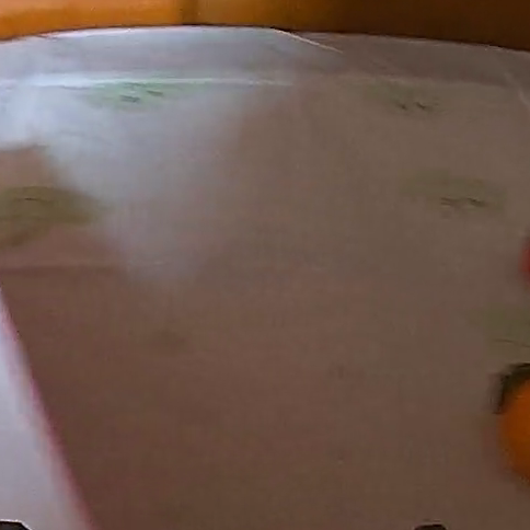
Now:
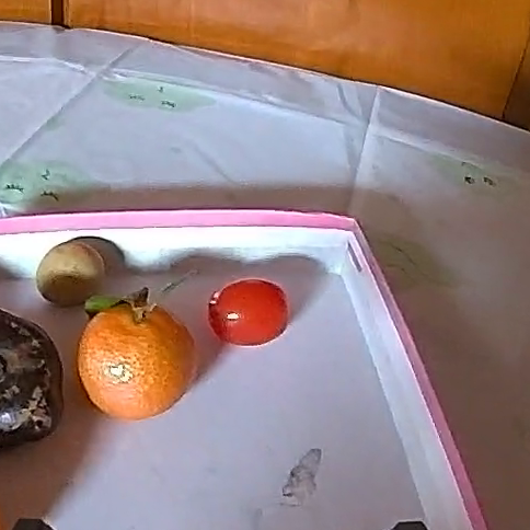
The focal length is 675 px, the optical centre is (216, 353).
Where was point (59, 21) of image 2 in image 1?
out of view
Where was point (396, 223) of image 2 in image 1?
[40, 173]
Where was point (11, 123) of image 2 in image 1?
out of view
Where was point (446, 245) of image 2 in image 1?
[95, 177]
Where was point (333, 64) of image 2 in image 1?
out of view
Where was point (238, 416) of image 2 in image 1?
out of view
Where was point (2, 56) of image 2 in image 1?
out of view
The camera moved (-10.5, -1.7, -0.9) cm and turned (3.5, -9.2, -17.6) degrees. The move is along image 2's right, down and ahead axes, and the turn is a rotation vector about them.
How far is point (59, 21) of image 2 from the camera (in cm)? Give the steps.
Same point in image 1: out of view, so can't triangulate
Depth by eye ≈ 52.3 cm
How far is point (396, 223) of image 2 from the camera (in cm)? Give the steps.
Same point in image 1: (40, 173)
Lens distortion: too large to triangulate
Depth by eye ≈ 35.0 cm
